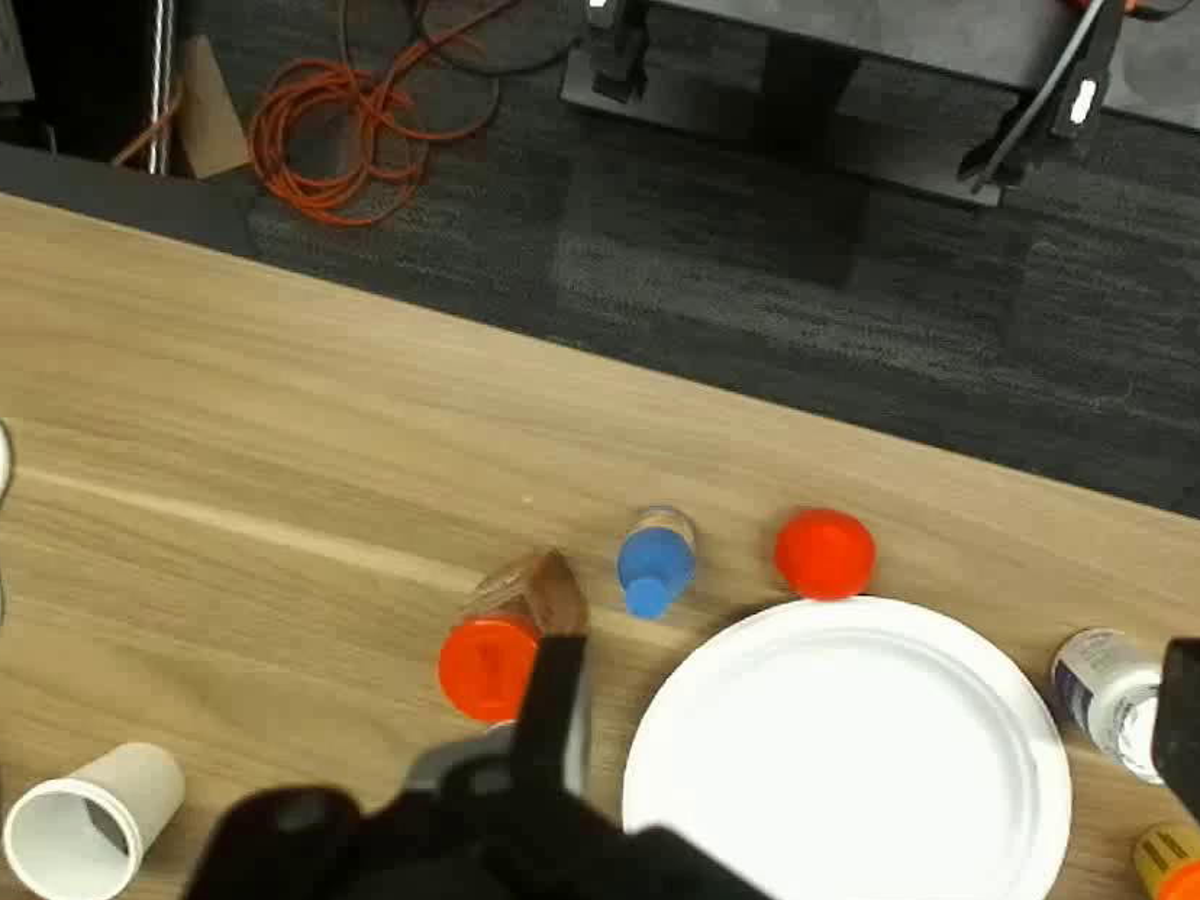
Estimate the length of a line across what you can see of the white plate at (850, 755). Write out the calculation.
Actual size: about 21.2 cm
Edge pixels: (627, 771), (1061, 747)
Size in the image = sqrt((1061 - 627)^2 + (771 - 747)^2) = 435 px
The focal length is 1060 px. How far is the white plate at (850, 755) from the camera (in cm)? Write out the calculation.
Distance = focal length * actual size / size in the image = 1060 * 21.2 / 435 = 51.7 cm
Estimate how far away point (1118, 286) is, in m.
1.566
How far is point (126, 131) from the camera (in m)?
1.515
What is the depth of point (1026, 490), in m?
0.509
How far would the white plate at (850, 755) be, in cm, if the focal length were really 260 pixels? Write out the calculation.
Distance = focal length * actual size / size in the image = 260 * 21.2 / 435 = 12.7 cm
